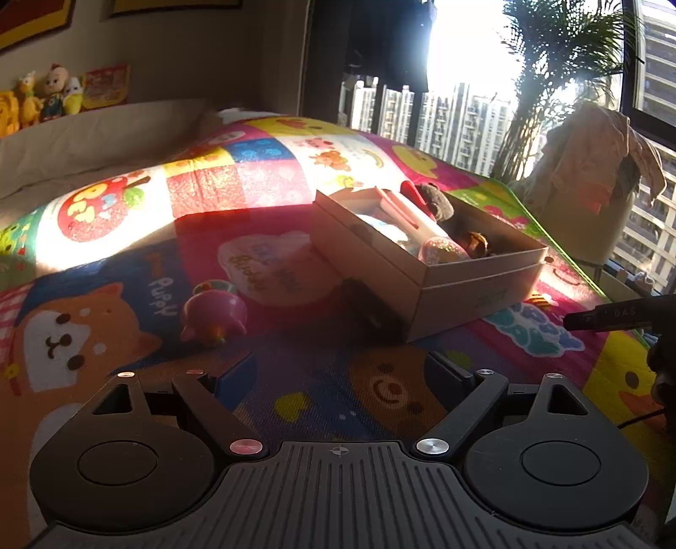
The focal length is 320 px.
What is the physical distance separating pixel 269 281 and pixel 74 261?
248 millimetres

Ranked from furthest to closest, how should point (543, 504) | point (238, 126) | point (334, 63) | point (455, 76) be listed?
1. point (455, 76)
2. point (334, 63)
3. point (238, 126)
4. point (543, 504)

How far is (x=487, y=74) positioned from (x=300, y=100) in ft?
6.063

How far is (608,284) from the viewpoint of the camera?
57.15 inches

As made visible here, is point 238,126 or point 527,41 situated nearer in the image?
point 238,126

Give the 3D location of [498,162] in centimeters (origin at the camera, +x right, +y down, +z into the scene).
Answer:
(108.5, -78.8, 183.7)

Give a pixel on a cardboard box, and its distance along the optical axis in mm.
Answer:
(477,291), 254 mm

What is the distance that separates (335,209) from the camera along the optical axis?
1.043ft

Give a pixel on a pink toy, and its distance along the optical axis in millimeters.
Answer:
(213,315), 203 millimeters

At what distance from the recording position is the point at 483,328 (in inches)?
10.70

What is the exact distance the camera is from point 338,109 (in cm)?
136.9

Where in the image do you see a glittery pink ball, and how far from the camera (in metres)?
(442, 251), 0.280 metres

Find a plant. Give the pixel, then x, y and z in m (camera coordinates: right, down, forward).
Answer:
[557,63], at (1.380, -1.356, 1.267)

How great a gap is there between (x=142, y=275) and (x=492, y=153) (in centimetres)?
257.4

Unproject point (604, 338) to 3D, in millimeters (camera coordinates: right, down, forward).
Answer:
(316, 70, 270)

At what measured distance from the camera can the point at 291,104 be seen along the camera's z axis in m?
1.079

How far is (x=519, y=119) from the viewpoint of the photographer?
5.249 feet

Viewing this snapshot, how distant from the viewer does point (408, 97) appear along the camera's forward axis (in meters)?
2.800

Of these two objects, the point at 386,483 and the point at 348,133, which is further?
the point at 348,133

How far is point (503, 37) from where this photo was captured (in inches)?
64.08

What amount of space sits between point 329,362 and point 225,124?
709 millimetres
